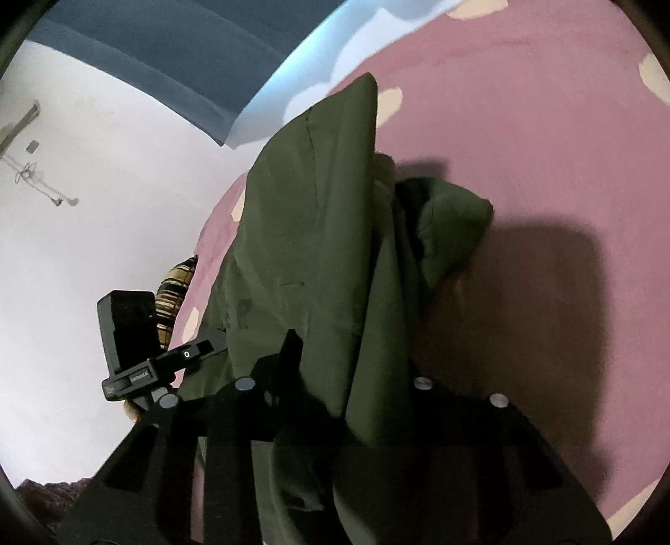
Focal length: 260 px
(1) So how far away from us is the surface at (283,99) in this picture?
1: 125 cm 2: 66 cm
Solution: 2
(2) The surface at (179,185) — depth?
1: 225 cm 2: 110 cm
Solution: 2
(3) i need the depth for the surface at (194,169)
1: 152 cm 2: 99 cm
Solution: 2
